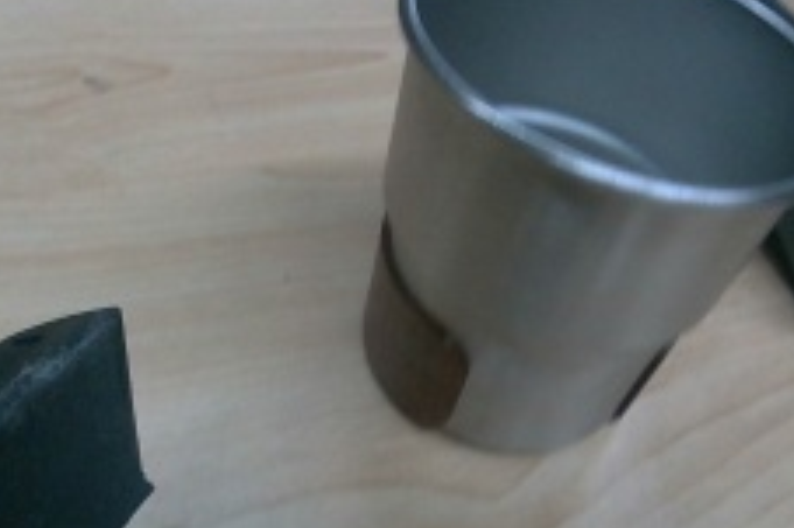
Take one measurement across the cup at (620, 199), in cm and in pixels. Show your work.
Real span ≈ 6.4 cm
Edges: (387, 174), (776, 216)
Apparent span = √((776 − 387)² + (216 − 174)²) = 391 px
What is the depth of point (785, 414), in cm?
19.4
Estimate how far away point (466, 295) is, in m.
0.13
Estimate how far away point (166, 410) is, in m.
0.16
